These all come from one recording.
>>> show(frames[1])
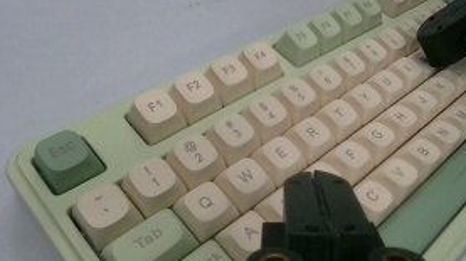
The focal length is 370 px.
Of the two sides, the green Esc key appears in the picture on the left.
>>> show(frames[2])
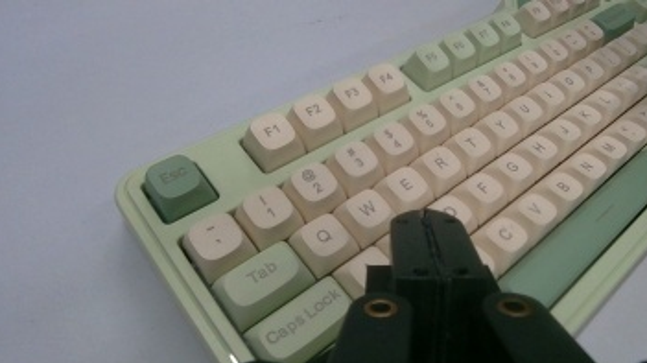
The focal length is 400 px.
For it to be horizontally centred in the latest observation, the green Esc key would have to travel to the right.
